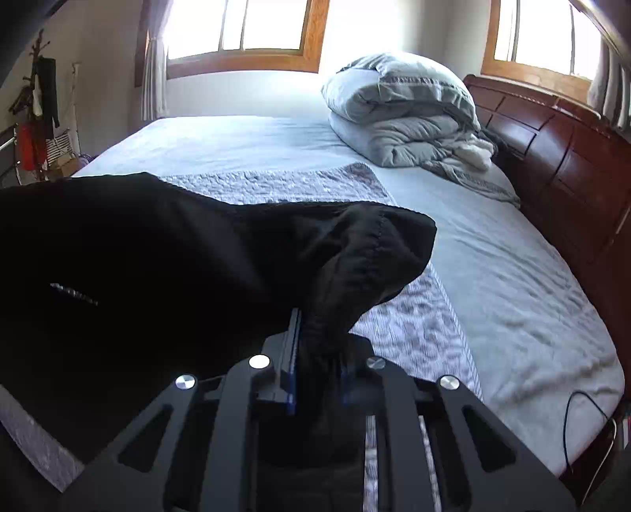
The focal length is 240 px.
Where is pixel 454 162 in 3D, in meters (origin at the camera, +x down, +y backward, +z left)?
(-0.371, -0.771, -0.531)

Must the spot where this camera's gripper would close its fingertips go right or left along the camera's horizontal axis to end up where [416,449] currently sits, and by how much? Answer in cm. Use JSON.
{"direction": "right", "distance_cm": 2.4}

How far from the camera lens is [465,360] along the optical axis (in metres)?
0.253

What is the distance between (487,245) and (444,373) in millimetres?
379

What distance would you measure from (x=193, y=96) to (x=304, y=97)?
1007mm

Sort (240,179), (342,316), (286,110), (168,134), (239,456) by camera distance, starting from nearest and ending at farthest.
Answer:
(239,456)
(342,316)
(240,179)
(168,134)
(286,110)

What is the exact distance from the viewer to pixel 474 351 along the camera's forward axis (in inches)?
10.53

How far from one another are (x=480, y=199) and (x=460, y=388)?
85.4 centimetres

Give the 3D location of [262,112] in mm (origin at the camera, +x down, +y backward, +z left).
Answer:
(-1232, -1736, 452)

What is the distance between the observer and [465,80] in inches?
42.74

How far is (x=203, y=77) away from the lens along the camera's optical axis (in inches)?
59.36

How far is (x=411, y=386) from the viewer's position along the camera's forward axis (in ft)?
0.220

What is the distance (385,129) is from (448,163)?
274mm

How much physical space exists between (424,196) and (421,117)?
1.358ft

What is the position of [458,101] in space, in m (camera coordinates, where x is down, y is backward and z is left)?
(-0.618, -0.680, -0.553)

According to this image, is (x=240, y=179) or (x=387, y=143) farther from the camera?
(x=387, y=143)

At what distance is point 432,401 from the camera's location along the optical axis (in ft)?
0.211

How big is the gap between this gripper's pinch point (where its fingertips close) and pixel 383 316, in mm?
201

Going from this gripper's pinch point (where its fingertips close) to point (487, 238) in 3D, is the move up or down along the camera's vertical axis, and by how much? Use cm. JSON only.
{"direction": "up", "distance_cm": 8.9}

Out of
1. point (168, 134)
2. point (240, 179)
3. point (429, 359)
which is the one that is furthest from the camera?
point (168, 134)

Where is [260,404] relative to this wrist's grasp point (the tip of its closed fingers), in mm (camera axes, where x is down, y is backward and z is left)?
(9, 64, 19)

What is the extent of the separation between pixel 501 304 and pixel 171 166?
3.246ft

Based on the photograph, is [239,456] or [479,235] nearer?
[239,456]

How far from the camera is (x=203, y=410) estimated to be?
0.062 m

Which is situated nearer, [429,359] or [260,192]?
[429,359]

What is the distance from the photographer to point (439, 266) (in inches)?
15.72

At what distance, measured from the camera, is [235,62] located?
4.900ft
